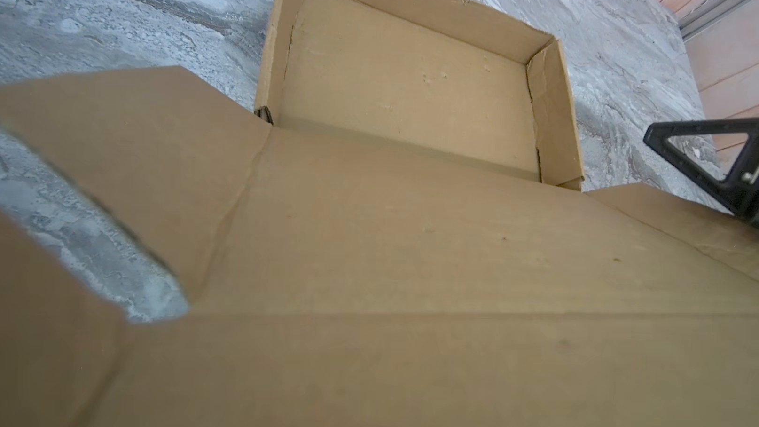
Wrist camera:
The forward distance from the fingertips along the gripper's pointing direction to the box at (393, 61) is 266 millimeters.
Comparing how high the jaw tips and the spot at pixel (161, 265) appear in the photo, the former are lower.
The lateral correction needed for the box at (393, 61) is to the left.
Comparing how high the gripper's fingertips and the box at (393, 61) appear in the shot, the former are lower.
